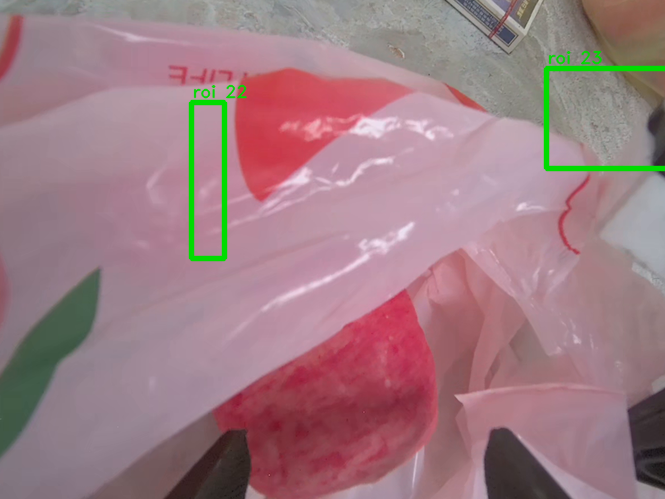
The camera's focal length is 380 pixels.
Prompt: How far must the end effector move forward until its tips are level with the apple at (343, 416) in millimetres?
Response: ~24 millimetres

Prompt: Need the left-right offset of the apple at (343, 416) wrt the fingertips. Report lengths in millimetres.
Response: left: 9 millimetres

